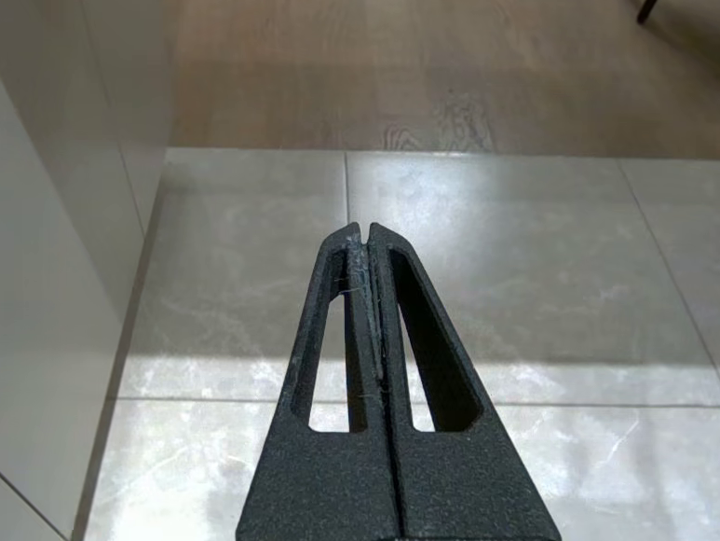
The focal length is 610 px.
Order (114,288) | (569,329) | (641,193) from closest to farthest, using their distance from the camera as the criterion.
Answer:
1. (114,288)
2. (569,329)
3. (641,193)

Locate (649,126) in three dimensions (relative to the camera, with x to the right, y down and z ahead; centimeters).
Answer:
(69.4, -34.8, 152.9)

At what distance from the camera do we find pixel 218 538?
803mm

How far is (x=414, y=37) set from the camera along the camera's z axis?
1733 mm

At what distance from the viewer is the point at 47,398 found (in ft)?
2.037

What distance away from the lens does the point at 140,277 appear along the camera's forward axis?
3.551 ft

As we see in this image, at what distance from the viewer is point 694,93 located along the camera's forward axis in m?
1.640

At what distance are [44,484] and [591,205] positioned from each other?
3.731ft

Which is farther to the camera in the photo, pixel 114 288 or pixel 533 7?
pixel 533 7

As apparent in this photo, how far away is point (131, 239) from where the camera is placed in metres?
0.926

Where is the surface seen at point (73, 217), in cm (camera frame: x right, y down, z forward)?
(-33.5, -6.1, 68.1)

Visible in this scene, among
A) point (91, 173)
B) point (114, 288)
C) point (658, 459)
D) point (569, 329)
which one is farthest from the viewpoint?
point (569, 329)

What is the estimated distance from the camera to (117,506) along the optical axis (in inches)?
32.21

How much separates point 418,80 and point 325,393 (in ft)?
3.132

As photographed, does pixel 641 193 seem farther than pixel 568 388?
Yes

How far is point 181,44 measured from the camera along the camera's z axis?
1.623 meters

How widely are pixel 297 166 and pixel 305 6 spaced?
749mm

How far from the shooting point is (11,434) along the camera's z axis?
1.772 ft

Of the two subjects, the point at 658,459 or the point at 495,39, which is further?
the point at 495,39

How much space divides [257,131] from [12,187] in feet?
2.937

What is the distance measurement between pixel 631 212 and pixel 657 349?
0.348 meters

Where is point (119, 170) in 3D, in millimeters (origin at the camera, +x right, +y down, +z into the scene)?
(-348, -144, 851)

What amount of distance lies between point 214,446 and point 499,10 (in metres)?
1.578
